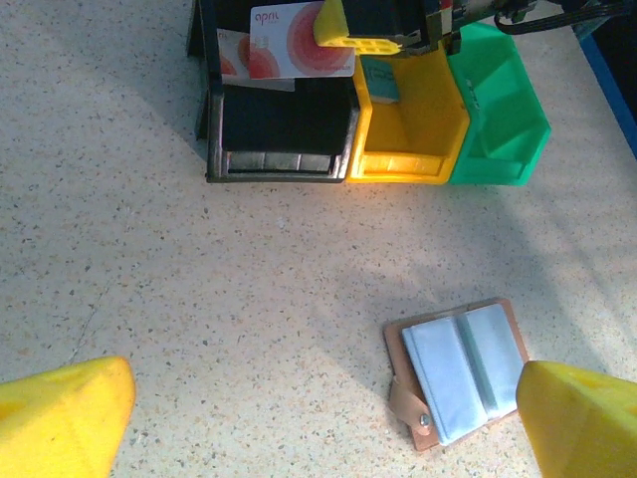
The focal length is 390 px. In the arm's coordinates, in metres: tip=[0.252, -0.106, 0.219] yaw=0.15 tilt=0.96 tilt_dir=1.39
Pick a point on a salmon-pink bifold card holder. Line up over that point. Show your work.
Salmon-pink bifold card holder: at (461, 369)
Going straight down, the gripper lands at: (200, 396)
Error right in the image ≈ 0.222 m
Error up in the image ≈ 0.025 m
Image right, in the arm's axes = (cos(yaw), sin(yaw)) = (cos(0.15), sin(0.15)) = (0.989, 0.149)
Image up, in the arm's axes = (-sin(yaw), cos(yaw)) = (-0.149, 0.989)
Move = error right × image right + error up × image up = 0.222 × (0.989, 0.149) + 0.025 × (-0.149, 0.989) = (0.216, 0.058) m
Target = tip + move = (0.252, -0.106) + (0.216, 0.058) = (0.468, -0.048) m
Distance to move = √(0.216² + 0.058²) = 0.224 m
Lined up to begin with (within 0.02 m)? 0.224 ≥ 0.02, so no
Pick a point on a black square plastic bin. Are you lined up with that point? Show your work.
Black square plastic bin: at (279, 164)
Going straight down, the gripper lands at: (200, 396)
Error right in the image ≈ 0.036 m
Error up in the image ≈ 0.176 m
Image right, in the arm's axes = (cos(yaw), sin(yaw)) = (cos(0.15), sin(0.15)) = (0.989, 0.149)
Image up, in the arm's axes = (-sin(yaw), cos(yaw)) = (-0.149, 0.989)
Move = error right × image right + error up × image up = 0.036 × (0.989, 0.149) + 0.176 × (-0.149, 0.989) = (0.009, 0.179) m
Target = tip + move = (0.252, -0.106) + (0.009, 0.179) = (0.261, 0.073) m
Distance to move = √(0.009² + 0.179²) = 0.179 m
Lined up (within 0.02 m)? 0.179 ≥ 0.02, so no
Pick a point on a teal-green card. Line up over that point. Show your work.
Teal-green card: at (379, 79)
Going straight down, the gripper lands at: (200, 396)
Error right in the image ≈ 0.152 m
Error up in the image ≈ 0.336 m
Image right, in the arm's axes = (cos(yaw), sin(yaw)) = (cos(0.15), sin(0.15)) = (0.989, 0.149)
Image up, in the arm's axes = (-sin(yaw), cos(yaw)) = (-0.149, 0.989)
Move = error right × image right + error up × image up = 0.152 × (0.989, 0.149) + 0.336 × (-0.149, 0.989) = (0.100, 0.355) m
Target = tip + move = (0.252, -0.106) + (0.100, 0.355) = (0.352, 0.249) m
Distance to move = √(0.100² + 0.355²) = 0.369 m
Lined up to begin with (within 0.02 m)? 0.369 ≥ 0.02, so no
